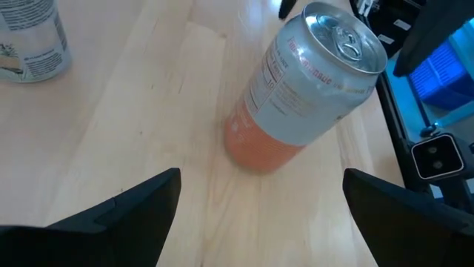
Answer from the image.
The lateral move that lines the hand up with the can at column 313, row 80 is 2.8 cm to the right.
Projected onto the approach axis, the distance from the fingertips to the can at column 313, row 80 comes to 2.8 cm.
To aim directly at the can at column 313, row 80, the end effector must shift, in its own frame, up.
